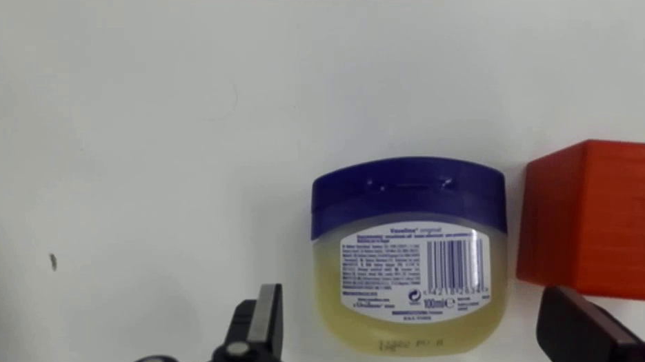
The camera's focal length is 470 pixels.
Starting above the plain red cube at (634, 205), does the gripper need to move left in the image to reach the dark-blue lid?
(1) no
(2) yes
2

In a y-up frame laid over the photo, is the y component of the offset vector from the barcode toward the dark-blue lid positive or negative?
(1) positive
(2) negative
1

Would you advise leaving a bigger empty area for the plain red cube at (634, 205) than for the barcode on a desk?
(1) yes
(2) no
1

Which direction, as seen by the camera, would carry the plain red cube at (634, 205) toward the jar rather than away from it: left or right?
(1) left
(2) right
1

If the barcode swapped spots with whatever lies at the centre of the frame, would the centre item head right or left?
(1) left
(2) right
2

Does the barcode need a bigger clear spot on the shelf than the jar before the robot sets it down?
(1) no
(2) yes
1

